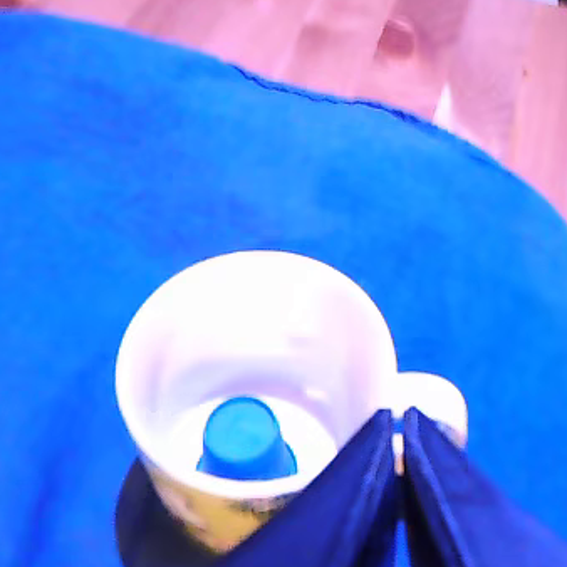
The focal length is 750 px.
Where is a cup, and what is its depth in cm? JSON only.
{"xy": [272, 327], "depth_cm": 25.3}
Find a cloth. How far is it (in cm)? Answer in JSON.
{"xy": [27, 165], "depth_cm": 34.5}
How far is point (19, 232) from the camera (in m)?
0.33
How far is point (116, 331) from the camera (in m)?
0.30
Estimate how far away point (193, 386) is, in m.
0.25
